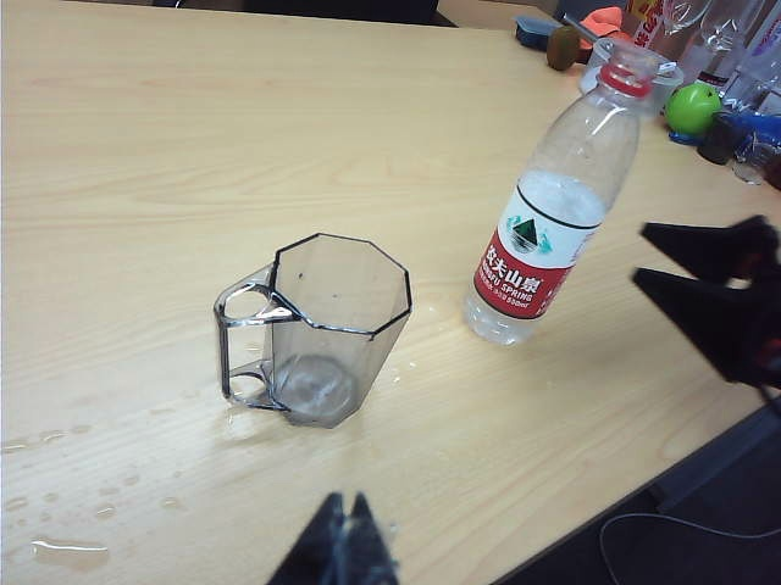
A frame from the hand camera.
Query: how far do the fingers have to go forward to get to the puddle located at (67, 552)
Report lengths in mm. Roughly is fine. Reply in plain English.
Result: Along the tool axis, the puddle located at (67, 552) sits beyond the tool tip by 110 mm.
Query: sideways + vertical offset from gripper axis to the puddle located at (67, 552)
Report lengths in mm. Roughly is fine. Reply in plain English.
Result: The sideways and vertical offset from the gripper's axis to the puddle located at (67, 552) is 155 mm to the left and 163 mm down.
